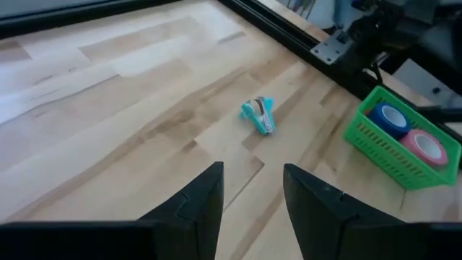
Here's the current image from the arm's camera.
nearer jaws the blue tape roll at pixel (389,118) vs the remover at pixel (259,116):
the remover
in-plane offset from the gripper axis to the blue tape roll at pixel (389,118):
right by 9.6 in, down by 2.1 in
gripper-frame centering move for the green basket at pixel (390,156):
right by 8.9 in, down by 3.8 in
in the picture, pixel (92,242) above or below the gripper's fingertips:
below
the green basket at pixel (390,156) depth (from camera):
13.7 in
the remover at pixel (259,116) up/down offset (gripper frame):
down by 1.5 in
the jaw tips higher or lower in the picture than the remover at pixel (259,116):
lower
